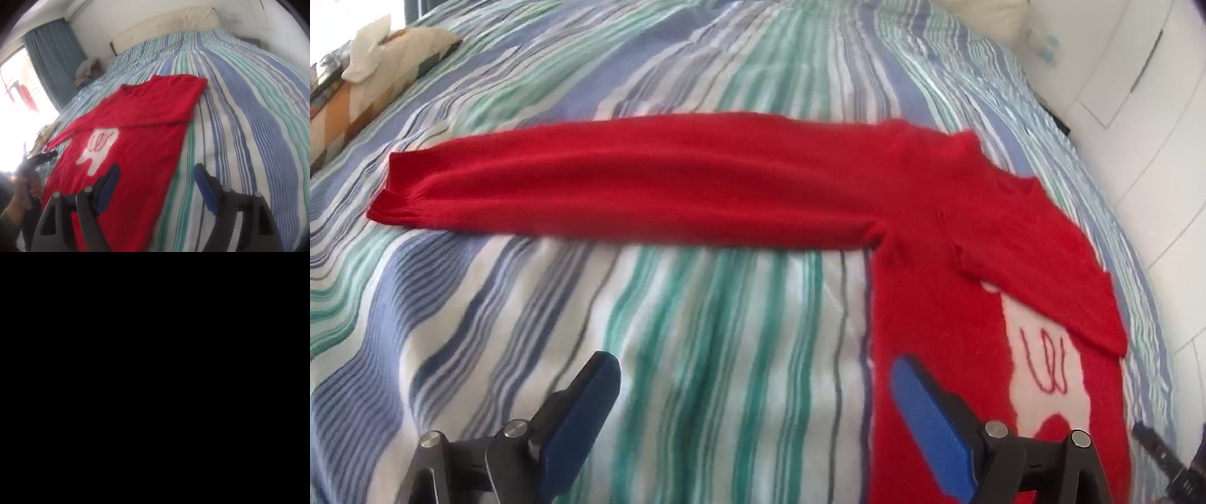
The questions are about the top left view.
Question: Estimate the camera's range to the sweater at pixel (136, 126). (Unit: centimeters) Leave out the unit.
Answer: 22

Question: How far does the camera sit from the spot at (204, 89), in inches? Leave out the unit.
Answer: 9

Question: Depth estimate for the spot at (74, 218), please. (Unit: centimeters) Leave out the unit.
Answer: 11

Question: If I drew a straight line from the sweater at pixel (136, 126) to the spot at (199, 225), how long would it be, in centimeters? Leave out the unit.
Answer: 19

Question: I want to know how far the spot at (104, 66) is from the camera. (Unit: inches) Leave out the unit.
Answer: 75

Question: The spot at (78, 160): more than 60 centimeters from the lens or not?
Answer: no

